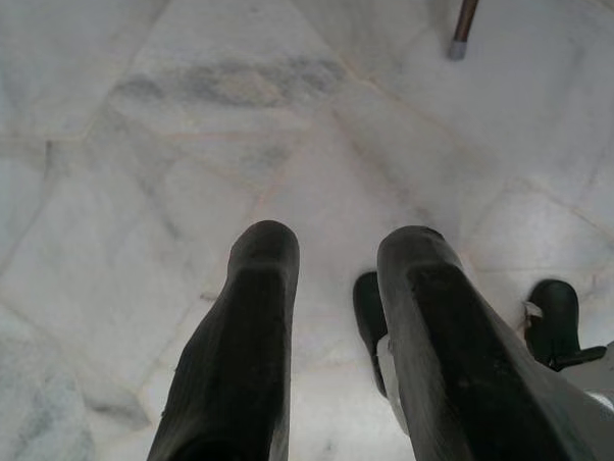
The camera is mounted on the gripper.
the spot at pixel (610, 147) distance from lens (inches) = 24
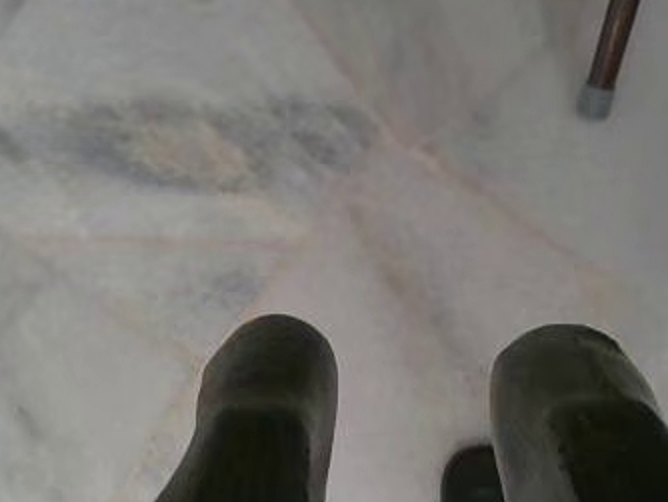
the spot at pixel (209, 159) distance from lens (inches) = 26
